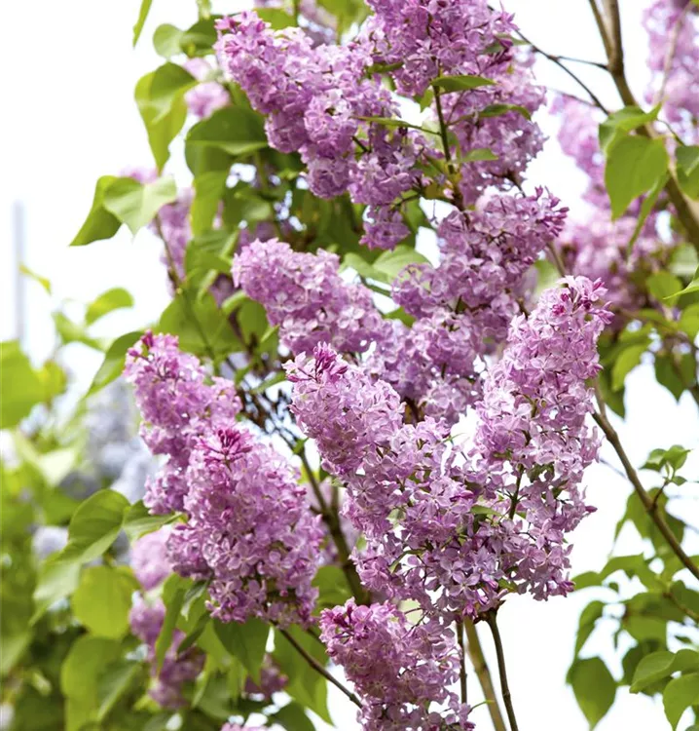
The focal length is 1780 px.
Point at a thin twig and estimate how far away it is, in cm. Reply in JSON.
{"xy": [567, 71], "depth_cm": 104.4}
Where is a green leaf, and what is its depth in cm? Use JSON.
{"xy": [162, 111], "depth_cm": 109.5}
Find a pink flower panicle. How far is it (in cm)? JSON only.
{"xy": [224, 490], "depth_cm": 84.7}
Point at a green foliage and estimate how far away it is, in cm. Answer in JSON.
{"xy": [633, 170], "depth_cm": 100.8}
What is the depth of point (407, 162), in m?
0.875
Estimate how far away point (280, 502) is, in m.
0.865
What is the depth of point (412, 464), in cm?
75.8
